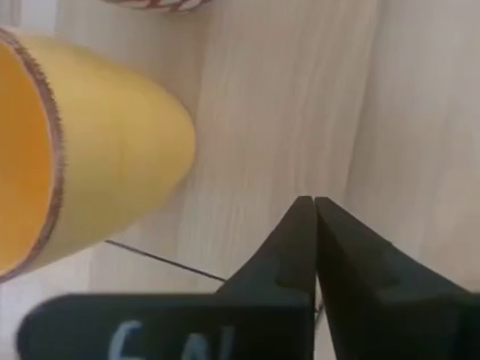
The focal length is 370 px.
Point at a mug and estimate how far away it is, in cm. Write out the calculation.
Position in the image: (84, 127)
Endpoints: (51, 39), (51, 261)
Size in pixels = 261 - 39 = 222 px
Physical size: about 7.3 cm
Depth = focal length * physical size / size in pixels = 370 * 7.3 / 222 = 12.2 cm
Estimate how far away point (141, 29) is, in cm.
21.5
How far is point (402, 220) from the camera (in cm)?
21.6
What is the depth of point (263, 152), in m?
0.198
